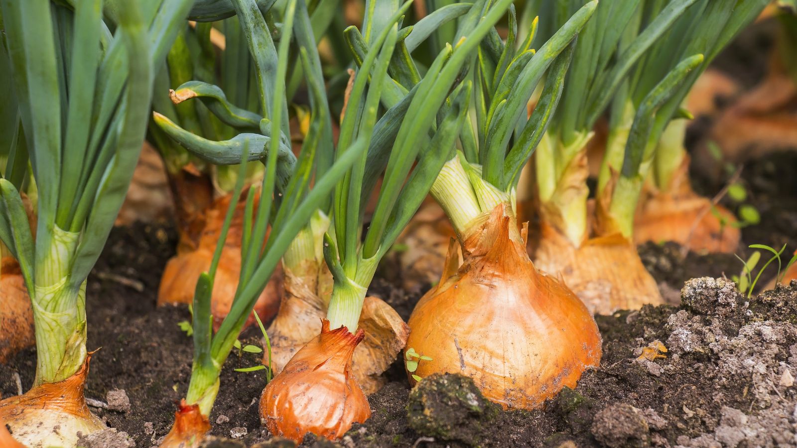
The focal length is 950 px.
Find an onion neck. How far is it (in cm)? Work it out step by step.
Pixel: (58, 311)
Edge pixels: (57, 381), (58, 228)
Size in pixels = √((58 − 57)² + (381 − 228)²) = 153 px
Physical size ≈ 5.8 cm
Distance = focal length × physical size ÷ size in pixels = 950 × 5.8 ÷ 153 = 36.0 cm
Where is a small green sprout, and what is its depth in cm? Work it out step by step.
Pixel: (257, 351)
Edge pixels: (253, 311), (266, 383)
Size in pixels = √((266 − 253)² + (383 − 311)²) = 73 px
Physical size ≈ 3.0 cm
Distance = focal length × physical size ÷ size in pixels = 950 × 3.0 ÷ 73 = 39.0 cm
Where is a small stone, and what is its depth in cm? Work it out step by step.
Pixel: (451, 409)
Edge pixels: (409, 397), (494, 421)
Size in pixels = √((494 − 409)² + (421 − 397)²) = 88 px
Physical size ≈ 3.2 cm
Distance = focal length × physical size ÷ size in pixels = 950 × 3.2 ÷ 88 = 34.5 cm
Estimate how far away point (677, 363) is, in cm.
37.3
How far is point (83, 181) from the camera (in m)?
0.34
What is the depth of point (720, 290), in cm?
38.6
